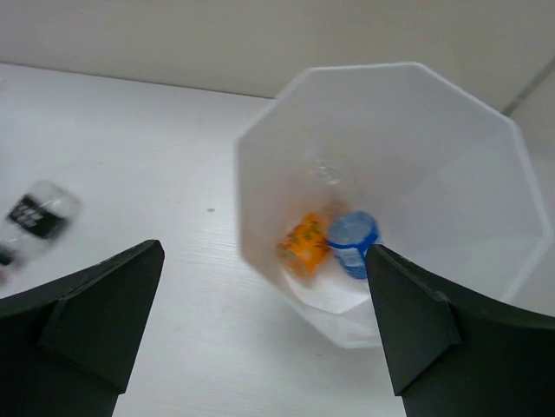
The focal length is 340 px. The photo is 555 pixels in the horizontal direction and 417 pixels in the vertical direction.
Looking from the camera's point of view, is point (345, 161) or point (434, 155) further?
point (345, 161)

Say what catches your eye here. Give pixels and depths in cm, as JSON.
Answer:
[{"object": "blue-capped bottle", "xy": [350, 243], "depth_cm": 41.2}, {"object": "orange-labelled bottle", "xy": [303, 245], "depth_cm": 44.6}]

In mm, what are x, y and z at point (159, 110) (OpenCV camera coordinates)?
(-210, -183, 601)

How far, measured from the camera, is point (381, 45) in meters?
0.455

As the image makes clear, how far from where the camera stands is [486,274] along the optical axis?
0.268m

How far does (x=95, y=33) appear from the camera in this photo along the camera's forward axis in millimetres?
519

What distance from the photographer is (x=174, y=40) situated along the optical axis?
506 mm

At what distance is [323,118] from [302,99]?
4.3 centimetres

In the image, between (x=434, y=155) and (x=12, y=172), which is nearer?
(x=434, y=155)

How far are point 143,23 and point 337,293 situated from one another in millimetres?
482

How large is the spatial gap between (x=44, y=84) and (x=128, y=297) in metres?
0.691

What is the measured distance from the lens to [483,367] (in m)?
0.065

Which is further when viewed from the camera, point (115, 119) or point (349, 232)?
point (115, 119)

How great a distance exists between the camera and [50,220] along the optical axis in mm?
501

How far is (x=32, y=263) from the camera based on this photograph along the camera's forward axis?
52.2 cm

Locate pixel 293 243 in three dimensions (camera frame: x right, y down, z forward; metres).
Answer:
(0.021, 0.039, 0.447)

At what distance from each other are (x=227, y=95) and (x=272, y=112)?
1.235 ft

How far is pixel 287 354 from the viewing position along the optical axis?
1.561 feet
